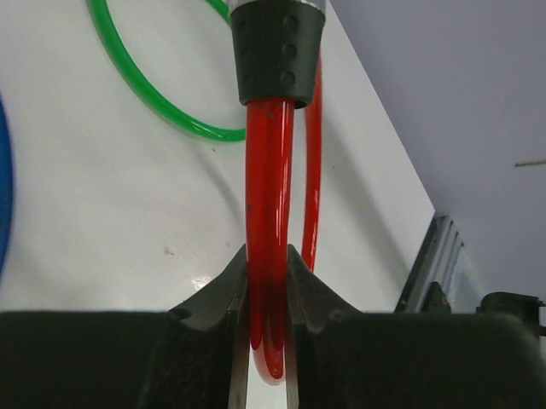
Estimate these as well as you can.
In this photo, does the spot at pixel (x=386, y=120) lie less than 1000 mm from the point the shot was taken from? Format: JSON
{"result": true}

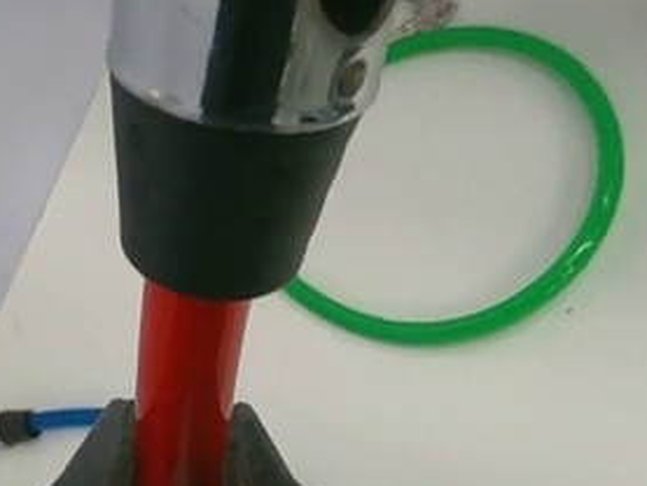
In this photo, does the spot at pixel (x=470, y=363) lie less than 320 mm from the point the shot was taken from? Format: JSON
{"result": false}

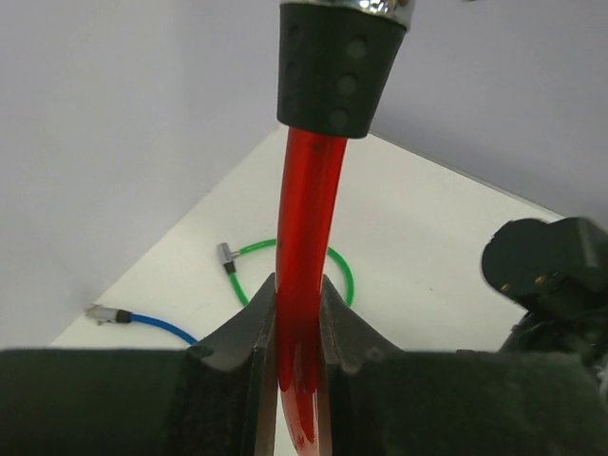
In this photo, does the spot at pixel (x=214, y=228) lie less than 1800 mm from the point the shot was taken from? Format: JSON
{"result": true}

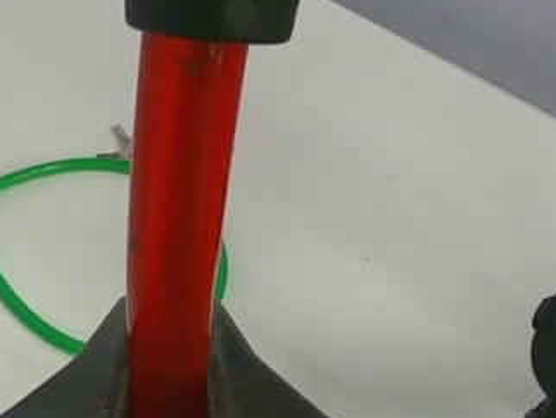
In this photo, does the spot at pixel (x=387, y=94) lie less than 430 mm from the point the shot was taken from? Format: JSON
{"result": false}

